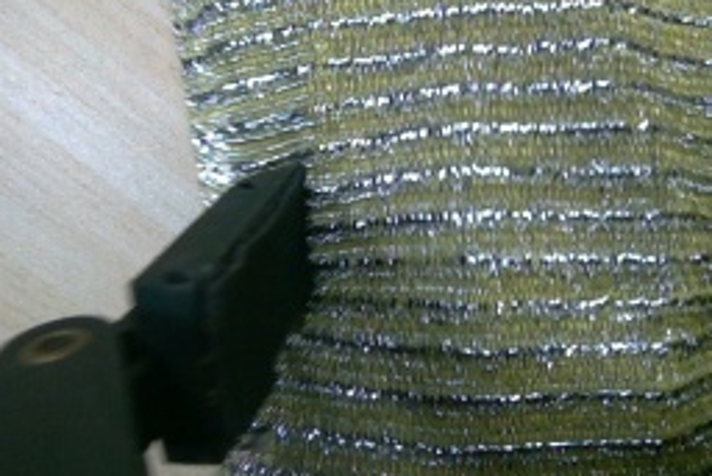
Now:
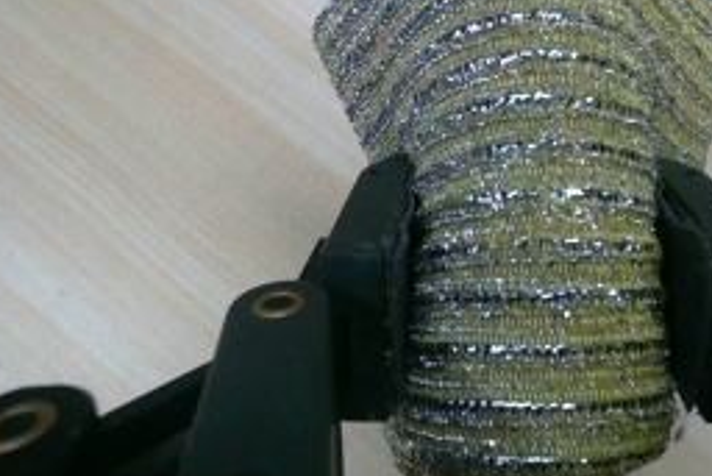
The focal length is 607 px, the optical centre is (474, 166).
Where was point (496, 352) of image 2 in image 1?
moved
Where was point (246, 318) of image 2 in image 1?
on the gripper
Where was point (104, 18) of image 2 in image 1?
out of view
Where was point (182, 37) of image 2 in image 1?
out of view
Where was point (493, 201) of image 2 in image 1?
moved
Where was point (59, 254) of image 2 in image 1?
out of view
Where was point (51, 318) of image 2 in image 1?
out of view
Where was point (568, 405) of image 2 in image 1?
moved
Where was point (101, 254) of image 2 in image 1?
out of view
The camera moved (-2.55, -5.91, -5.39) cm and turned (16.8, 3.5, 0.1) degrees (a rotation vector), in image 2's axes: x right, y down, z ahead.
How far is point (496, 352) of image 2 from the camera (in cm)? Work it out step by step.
In image 1: it moved, so can't triangulate
Depth ≈ 7.5 cm
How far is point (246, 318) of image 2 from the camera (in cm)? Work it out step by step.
In image 1: it moves with the camera, so can't triangulate
Depth ≈ 6.6 cm
